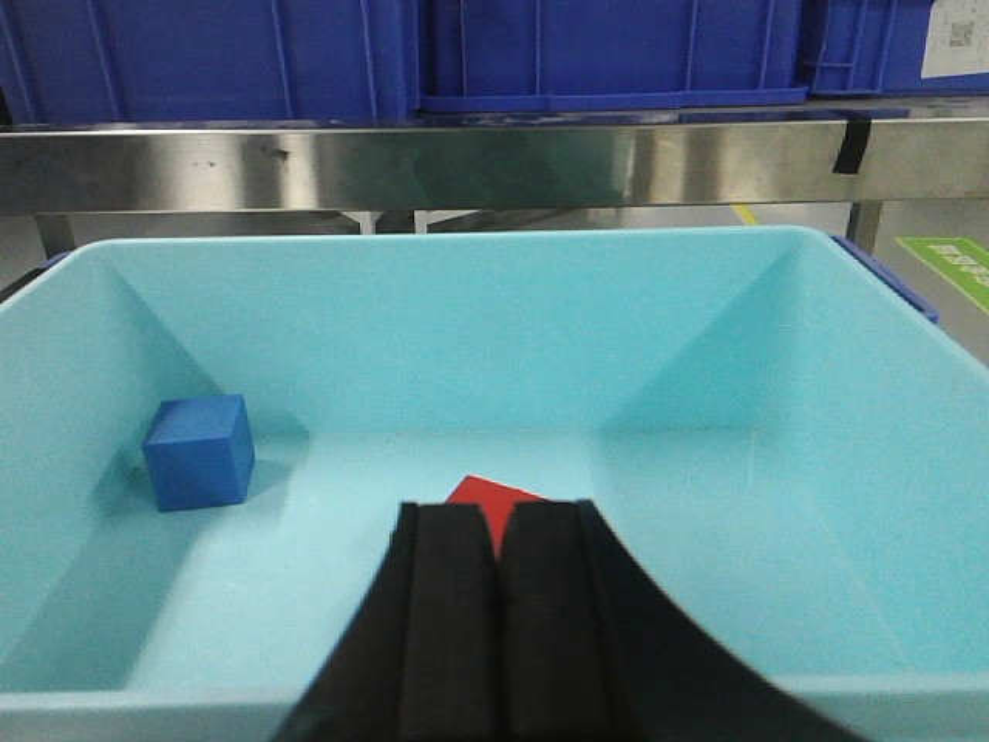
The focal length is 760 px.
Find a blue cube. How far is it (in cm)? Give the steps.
Pixel: (200, 452)
Opposite edges: (144, 459), (253, 446)
Apparent size = √((253 - 144)² + (459 - 446)²) = 110 px
Actual size ≈ 4.5 cm
Distance from the camera = focal length × actual size / apparent size = 760 × 4.5 / 110 = 31.1 cm
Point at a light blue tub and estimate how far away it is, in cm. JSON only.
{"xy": [867, 388], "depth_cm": 27.5}
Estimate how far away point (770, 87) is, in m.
0.764
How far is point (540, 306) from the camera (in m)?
0.339
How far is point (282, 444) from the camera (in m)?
0.358
